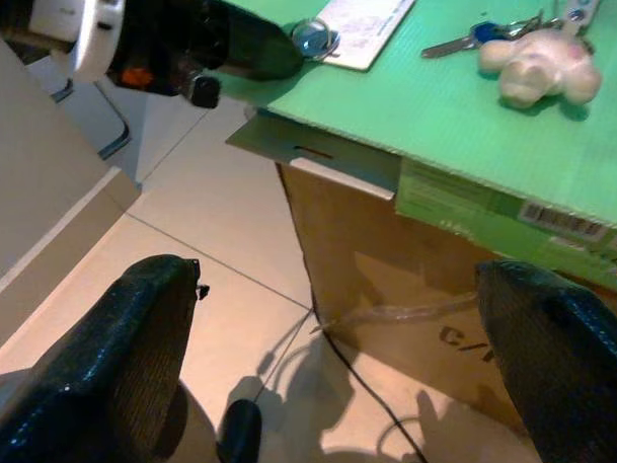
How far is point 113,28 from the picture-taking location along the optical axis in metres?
0.16

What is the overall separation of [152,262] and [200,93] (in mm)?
111

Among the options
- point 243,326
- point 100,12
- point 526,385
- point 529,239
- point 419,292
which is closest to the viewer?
point 526,385

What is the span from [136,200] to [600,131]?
3.256 ft

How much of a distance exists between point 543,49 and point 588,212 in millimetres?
75

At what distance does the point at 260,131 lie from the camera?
10.32 inches

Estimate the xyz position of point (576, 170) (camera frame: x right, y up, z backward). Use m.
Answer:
(0.106, 0.024, -0.161)

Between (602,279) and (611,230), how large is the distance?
0.04m

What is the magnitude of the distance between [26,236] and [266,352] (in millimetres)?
550

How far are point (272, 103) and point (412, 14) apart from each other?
0.10 m

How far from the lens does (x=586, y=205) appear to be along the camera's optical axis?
0.15m

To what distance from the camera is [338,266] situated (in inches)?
17.54

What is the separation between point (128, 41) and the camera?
16.5 centimetres

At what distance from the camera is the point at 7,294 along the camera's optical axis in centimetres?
83.3

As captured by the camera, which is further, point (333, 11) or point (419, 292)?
point (419, 292)

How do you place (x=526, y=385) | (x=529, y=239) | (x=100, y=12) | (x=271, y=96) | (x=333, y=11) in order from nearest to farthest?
(x=526, y=385) < (x=100, y=12) < (x=529, y=239) < (x=271, y=96) < (x=333, y=11)

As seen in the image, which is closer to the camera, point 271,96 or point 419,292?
point 271,96

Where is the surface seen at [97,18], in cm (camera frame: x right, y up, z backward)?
(-7.7, 7.8, -15.0)

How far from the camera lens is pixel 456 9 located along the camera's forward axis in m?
0.23

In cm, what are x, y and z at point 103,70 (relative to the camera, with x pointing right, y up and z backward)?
(-8.2, 6.4, -16.4)

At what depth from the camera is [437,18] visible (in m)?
0.23

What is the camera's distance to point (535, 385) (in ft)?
0.25

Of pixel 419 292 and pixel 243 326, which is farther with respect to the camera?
pixel 243 326
